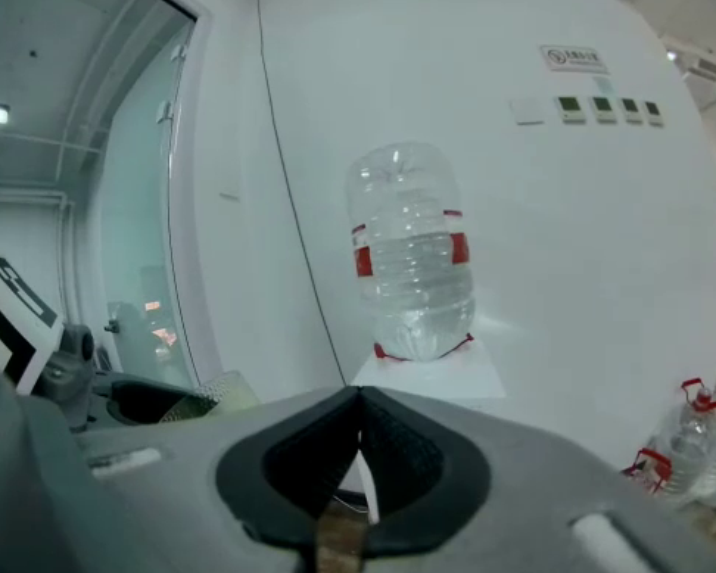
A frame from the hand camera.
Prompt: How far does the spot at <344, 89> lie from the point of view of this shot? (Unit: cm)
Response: Looks like 61.1 centimetres.

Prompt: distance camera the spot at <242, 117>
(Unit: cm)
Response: Approximately 75.0 centimetres.

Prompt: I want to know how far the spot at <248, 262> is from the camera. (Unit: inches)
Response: About 31.5 inches from the camera.

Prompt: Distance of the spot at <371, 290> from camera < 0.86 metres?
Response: Yes.

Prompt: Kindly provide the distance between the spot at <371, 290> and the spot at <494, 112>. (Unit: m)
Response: approx 0.651 metres

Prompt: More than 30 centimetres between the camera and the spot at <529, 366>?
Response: Yes.

